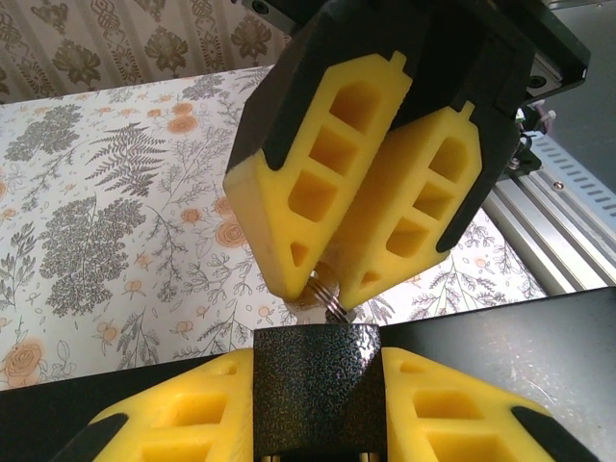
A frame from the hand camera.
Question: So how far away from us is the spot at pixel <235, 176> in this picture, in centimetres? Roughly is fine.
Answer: 9

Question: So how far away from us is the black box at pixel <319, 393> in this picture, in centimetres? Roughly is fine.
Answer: 8

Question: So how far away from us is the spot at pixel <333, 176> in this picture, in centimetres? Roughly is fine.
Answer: 9

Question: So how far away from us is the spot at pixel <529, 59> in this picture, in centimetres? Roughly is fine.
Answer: 10

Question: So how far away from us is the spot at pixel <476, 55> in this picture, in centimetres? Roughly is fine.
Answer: 9

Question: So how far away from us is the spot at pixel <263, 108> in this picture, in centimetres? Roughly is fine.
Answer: 9

